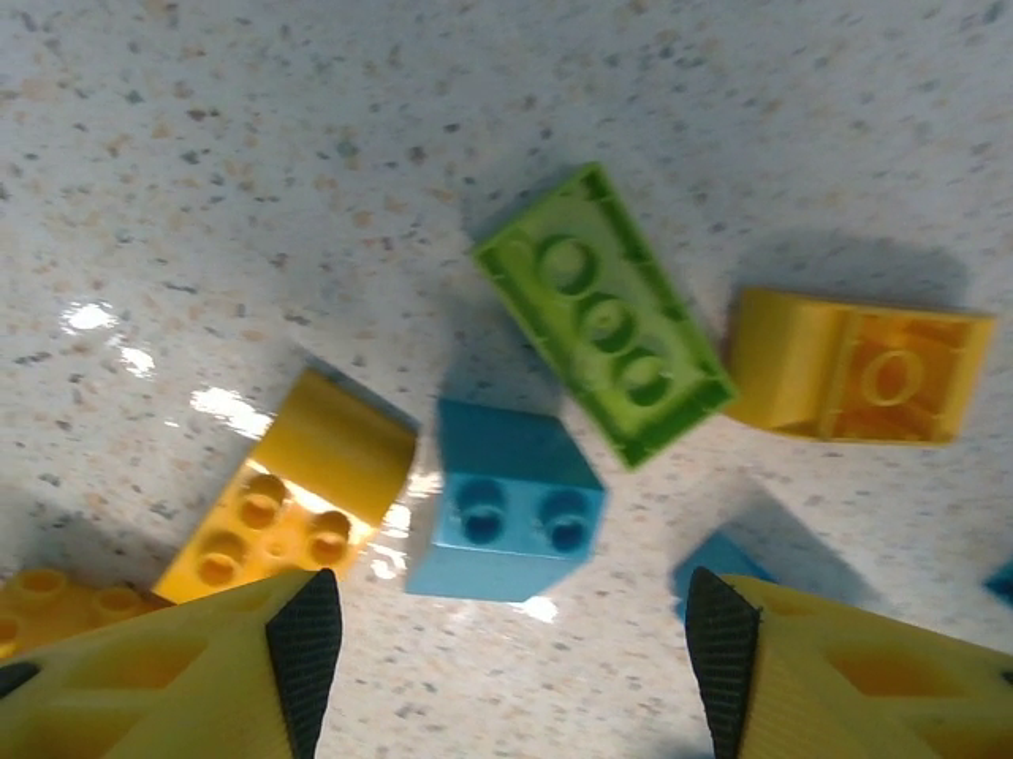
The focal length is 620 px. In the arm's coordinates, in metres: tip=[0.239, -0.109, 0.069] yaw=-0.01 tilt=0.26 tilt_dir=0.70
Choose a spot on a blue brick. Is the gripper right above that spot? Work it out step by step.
Blue brick: pixel (507, 503)
Going straight down, the gripper lands at: (493, 532)
Error right in the image ≈ 0.003 m
Error up in the image ≈ 0.005 m
Image right, in the arm's axes = (cos(yaw), sin(yaw)) = (cos(-0.01), sin(-0.01)) = (1.000, -0.010)
Image up, in the arm's axes = (-sin(yaw), cos(yaw)) = (0.010, 1.000)
Move = error right × image right + error up × image up = 0.003 × (1.000, -0.010) + 0.005 × (0.010, 1.000) = (0.003, 0.005) m
New position = tip + move = (0.239, -0.109) + (0.003, 0.005) = (0.242, -0.104) m
Distance to move = √(0.003² + 0.005²) = 0.006 m
Lined up (within 0.02 m)? 0.006 < 0.02, so yes
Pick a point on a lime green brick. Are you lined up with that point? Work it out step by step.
Lime green brick: pixel (603, 312)
Going straight down, the gripper lands at: (493, 532)
Error right in the image ≈ 0.030 m
Error up in the image ≈ 0.034 m
Image right, in the arm's axes = (cos(yaw), sin(yaw)) = (cos(-0.01), sin(-0.01)) = (1.000, -0.010)
Image up, in the arm's axes = (-sin(yaw), cos(yaw)) = (0.010, 1.000)
Move = error right × image right + error up × image up = 0.030 × (1.000, -0.010) + 0.034 × (0.010, 1.000) = (0.030, 0.034) m
New position = tip + move = (0.239, -0.109) + (0.030, 0.034) = (0.269, -0.075) m
Distance to move = √(0.030² + 0.034²) = 0.045 m
Lined up (within 0.02 m)? 0.045 ≥ 0.02, so no
